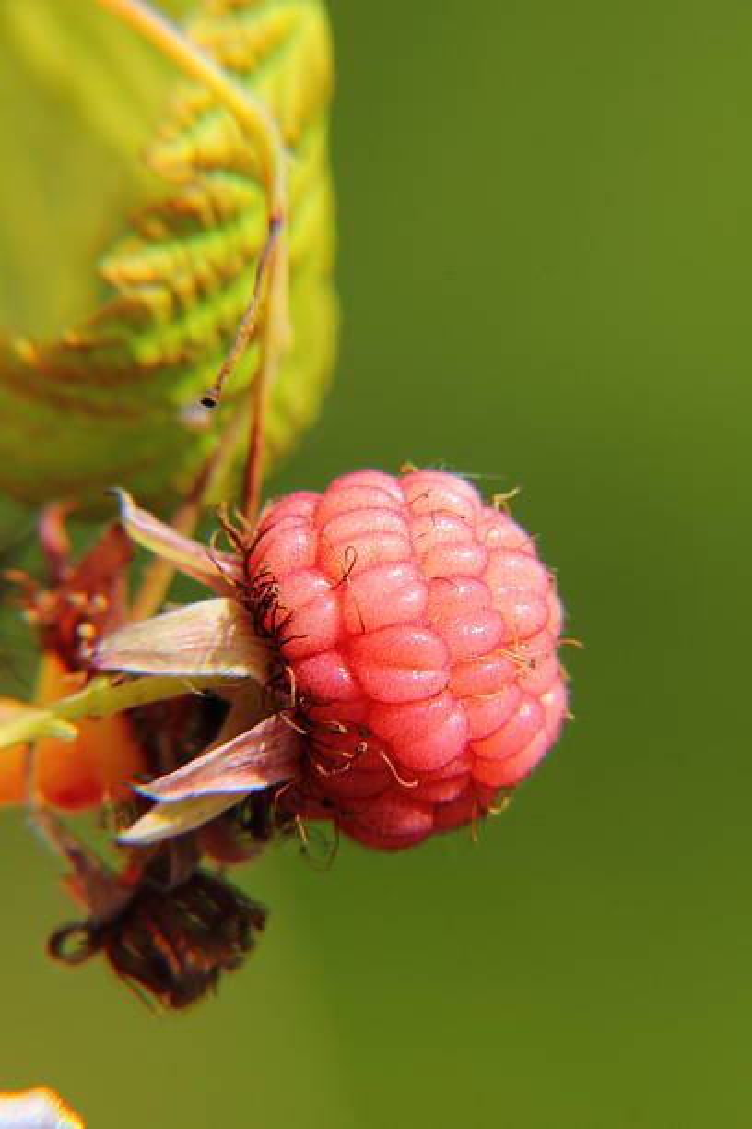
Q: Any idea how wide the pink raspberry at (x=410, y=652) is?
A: My estimate is 1.8 centimeters.
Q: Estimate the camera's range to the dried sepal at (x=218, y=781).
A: That's 9.8 centimeters.
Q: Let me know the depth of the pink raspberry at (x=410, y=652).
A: It's 9.9 centimeters away.
